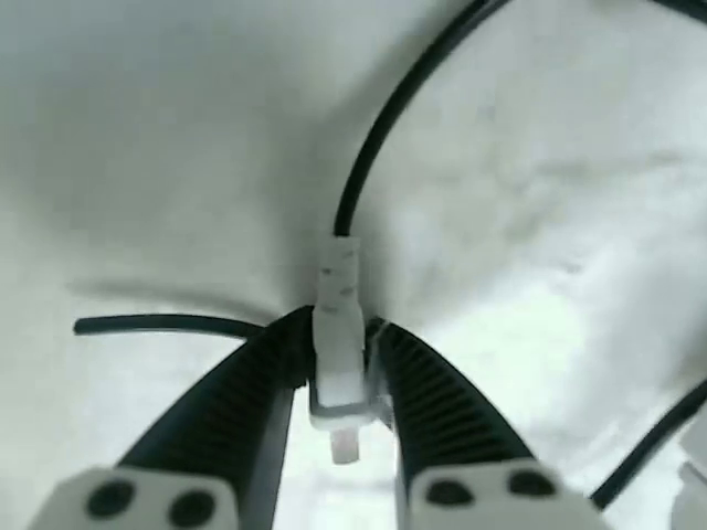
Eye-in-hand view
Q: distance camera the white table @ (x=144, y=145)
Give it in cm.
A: 10.8 cm
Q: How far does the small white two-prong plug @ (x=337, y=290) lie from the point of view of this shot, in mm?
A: 116 mm
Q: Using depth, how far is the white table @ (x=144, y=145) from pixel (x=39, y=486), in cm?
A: 11.7 cm
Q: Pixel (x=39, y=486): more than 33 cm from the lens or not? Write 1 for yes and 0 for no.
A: 0
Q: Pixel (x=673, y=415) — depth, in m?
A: 0.142 m
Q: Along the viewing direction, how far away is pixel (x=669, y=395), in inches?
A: 5.5 in
